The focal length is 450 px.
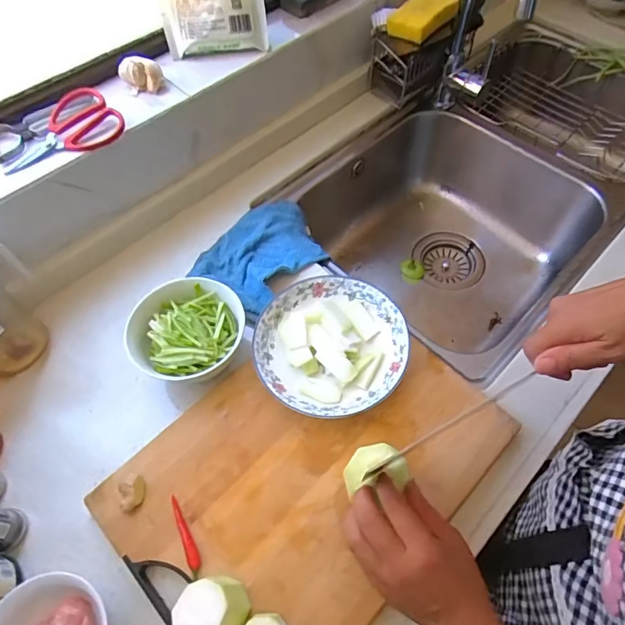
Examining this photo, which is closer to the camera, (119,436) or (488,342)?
(119,436)

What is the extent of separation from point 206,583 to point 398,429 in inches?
9.10

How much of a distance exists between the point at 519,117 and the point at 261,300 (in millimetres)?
739

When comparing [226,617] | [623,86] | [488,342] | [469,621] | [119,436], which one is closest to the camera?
[469,621]

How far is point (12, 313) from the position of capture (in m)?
0.539

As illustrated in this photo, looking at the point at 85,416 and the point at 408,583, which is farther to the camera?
the point at 85,416

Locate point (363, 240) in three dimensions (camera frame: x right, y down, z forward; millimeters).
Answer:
(104, -143, 887)

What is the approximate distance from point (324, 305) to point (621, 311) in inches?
12.18

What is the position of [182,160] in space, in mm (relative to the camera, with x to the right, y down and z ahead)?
(-201, -237, 699)

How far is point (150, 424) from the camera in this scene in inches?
20.74

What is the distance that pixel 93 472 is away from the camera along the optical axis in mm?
508

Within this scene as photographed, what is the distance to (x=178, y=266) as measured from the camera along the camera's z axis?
653 millimetres

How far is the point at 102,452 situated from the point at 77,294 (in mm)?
216

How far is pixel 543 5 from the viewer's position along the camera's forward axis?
2.953ft

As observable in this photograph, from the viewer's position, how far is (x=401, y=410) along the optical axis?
49.6 centimetres

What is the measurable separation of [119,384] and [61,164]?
26.5cm

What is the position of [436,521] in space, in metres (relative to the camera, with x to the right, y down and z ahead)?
(0.106, 0.178, 0.382)

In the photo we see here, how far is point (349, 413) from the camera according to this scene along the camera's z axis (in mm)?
471

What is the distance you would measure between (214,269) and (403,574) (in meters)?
0.425

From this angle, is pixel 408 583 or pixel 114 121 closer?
pixel 408 583

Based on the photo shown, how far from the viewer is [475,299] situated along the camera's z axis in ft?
2.724

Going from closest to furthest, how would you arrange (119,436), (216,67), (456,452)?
1. (456,452)
2. (119,436)
3. (216,67)

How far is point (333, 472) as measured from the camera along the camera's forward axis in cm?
46.6
